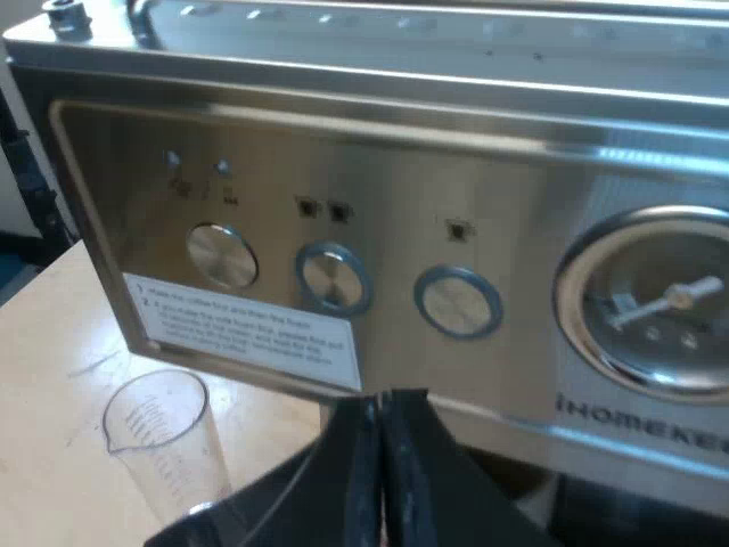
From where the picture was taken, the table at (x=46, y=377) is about 534 mm away.
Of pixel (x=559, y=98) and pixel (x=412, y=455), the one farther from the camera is pixel (x=559, y=98).
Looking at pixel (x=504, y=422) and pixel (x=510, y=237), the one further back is pixel (x=504, y=422).
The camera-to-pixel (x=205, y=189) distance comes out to 163 mm.
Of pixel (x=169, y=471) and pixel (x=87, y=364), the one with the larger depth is pixel (x=87, y=364).
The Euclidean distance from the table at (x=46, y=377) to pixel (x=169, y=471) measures 240 mm.
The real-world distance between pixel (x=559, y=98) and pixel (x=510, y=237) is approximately 29 mm.
